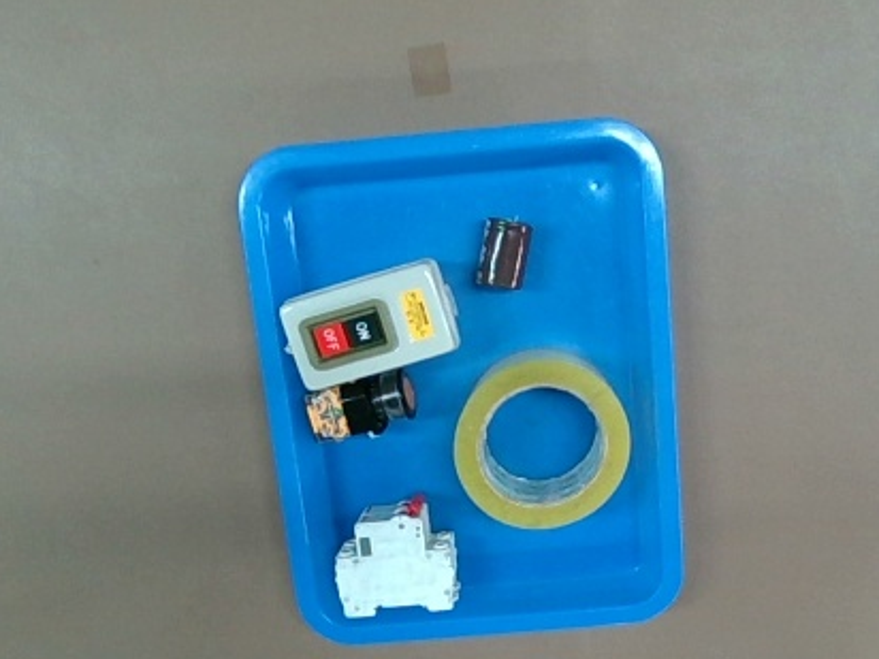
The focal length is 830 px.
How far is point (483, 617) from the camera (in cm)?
56.7
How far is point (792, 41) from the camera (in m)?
0.516
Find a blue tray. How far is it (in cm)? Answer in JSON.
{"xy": [331, 212], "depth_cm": 53.8}
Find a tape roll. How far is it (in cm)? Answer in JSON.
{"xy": [560, 500], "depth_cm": 53.6}
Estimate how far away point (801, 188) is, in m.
0.535
